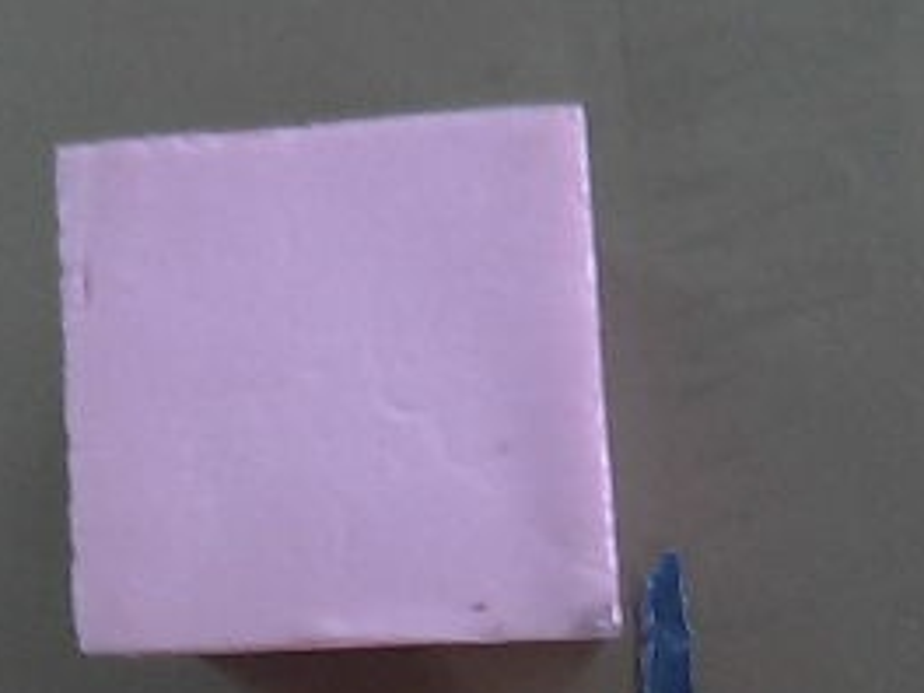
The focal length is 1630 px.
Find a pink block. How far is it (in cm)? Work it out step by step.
Location: (334, 323)
Opposite edges: (66, 400), (601, 370)
Apparent size = sqrt((601 - 66)**2 + (400 - 370)**2) = 536 px
True size ~ 6.0 cm
Distance from the camera = focal length * true size / apparent size = 1630 * 6.0 / 536 = 18.2 cm
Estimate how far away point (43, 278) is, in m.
0.248
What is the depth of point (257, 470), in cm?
18.2
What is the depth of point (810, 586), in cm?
23.1
